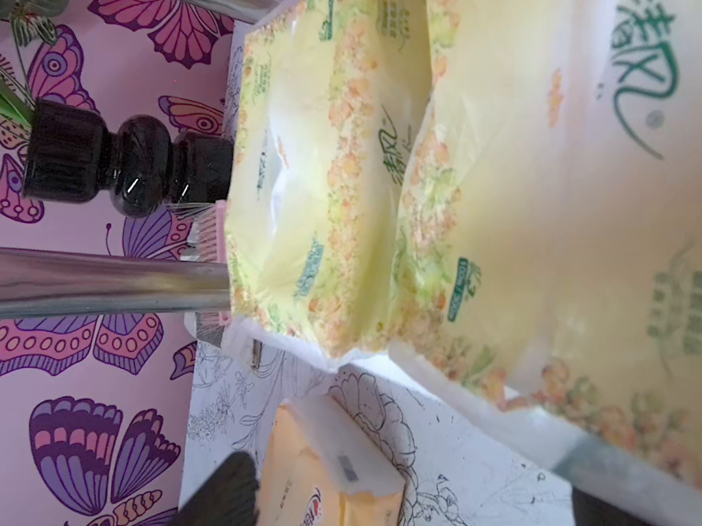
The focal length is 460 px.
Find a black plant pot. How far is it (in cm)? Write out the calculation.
Pixel: (149, 170)
Edges: (121, 213), (136, 116)
Apparent size = sqrt((136 - 121)**2 + (213 - 116)**2) = 98 px
True size ~ 9.7 cm
Distance from the camera = focal length * true size / apparent size = 460 * 9.7 / 98 = 45.5 cm
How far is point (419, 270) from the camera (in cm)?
12.3
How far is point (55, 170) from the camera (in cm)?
43.6
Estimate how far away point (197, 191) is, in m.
0.509
